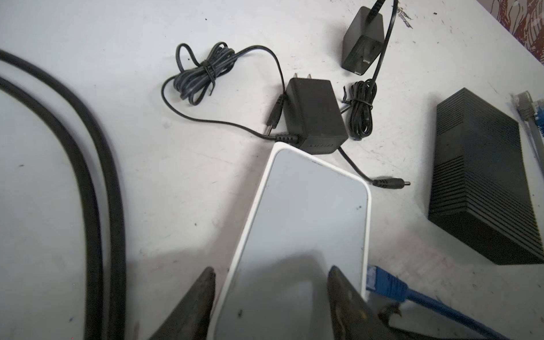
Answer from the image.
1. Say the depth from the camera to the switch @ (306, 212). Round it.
I'd estimate 11 cm.
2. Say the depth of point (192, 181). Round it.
I'd estimate 12 cm.
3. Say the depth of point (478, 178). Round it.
I'd estimate 15 cm.
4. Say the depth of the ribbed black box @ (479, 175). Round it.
I'd estimate 15 cm.
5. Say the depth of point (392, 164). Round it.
I'd estimate 17 cm.
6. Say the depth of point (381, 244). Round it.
I'd estimate 14 cm.
